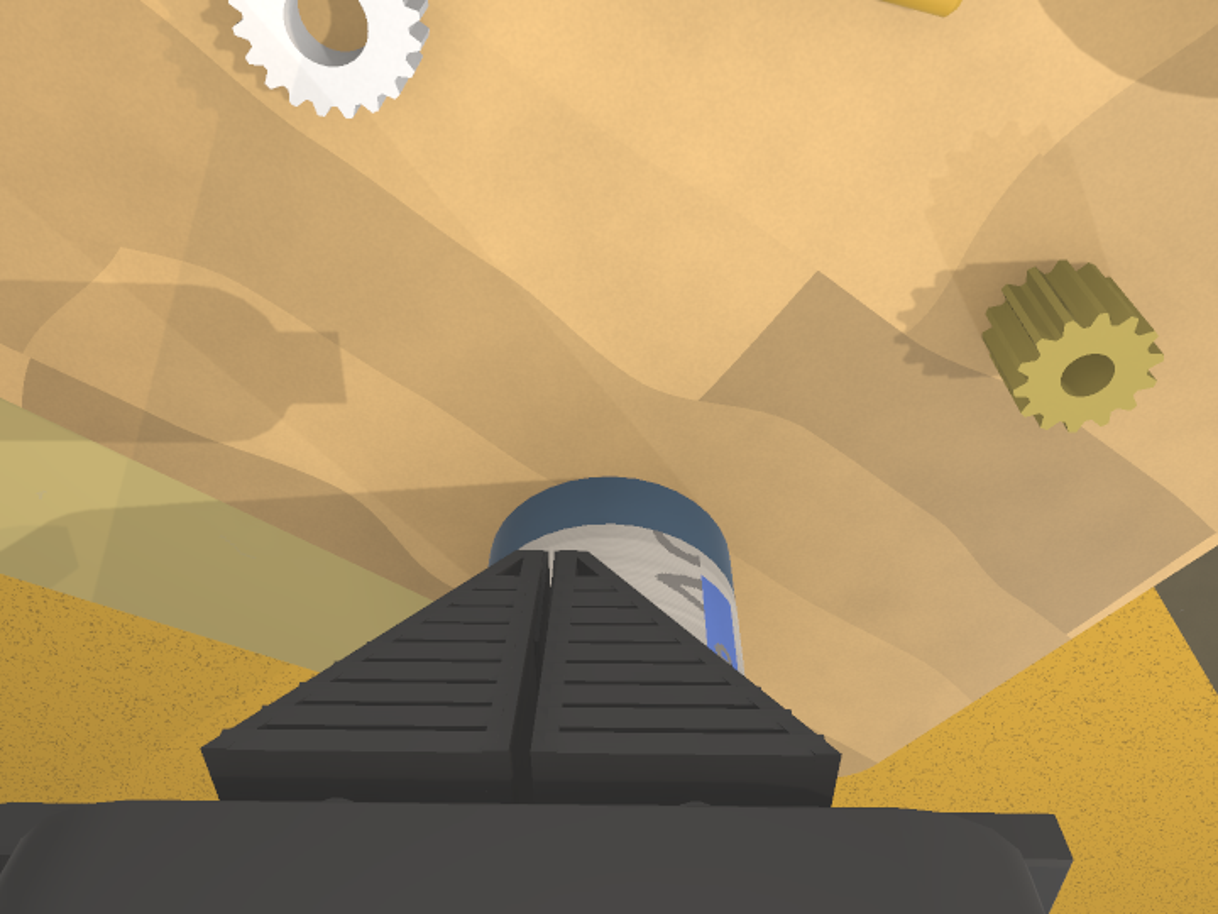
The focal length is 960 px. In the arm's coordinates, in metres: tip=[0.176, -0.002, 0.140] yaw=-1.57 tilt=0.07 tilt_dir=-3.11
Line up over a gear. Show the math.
Gear: pixel (332, 66)
Where the gripper would land: (571, 354)
Gap right in the picture ~ -0.035 m
Gap up in the picture ~ 0.056 m
Picture right, in the arm's axes = (cos(yaw), sin(yaw)) = (cos(-1.57), sin(-1.57)) = (0.001, -1.000)
Picture up, in the arm's axes = (-sin(yaw), cos(yaw)) = (1.000, 0.001)
Move = gap right * picture right + gap up * picture up = -0.035 * (0.001, -1.000) + 0.056 * (1.000, 0.001) = (0.056, 0.035) m
New position = tip + move = (0.176, -0.002) + (0.056, 0.035) = (0.232, 0.033) m
Distance to move = sqrt(0.056**2 + 0.035**2) = 0.066 m
Already lined up (within 0.02 m)? 0.066 >= 0.02, so no
